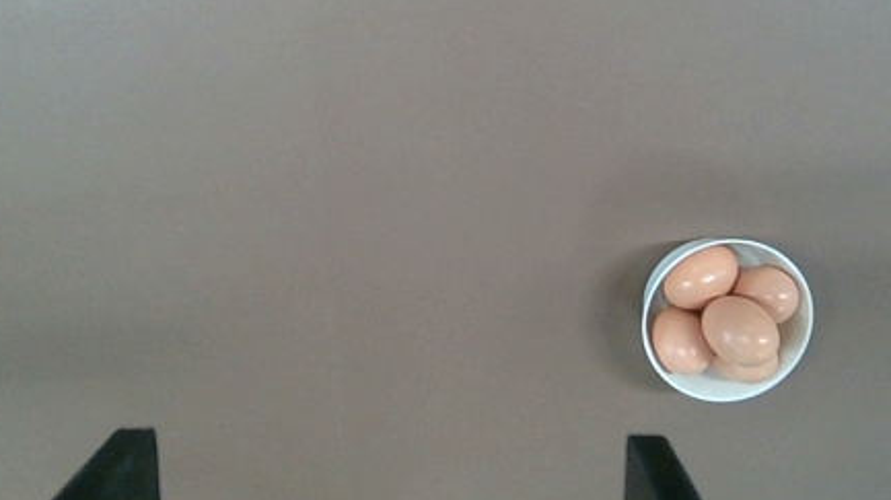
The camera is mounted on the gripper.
Suppose the white bowl at (704, 385) gets flicked horizontally so it crosses the whole picture before leaving. Does it go left or right? -> Left.
Should a person facing the camera turn right to look at the white bowl at (704, 385)? -> No.
Suppose the egg at (704, 276) is slid to the left in the camera's view while the gripper stays still. Relative to the gripper, is the egg at (704, 276) moving away from it or toward it? -> Toward it.
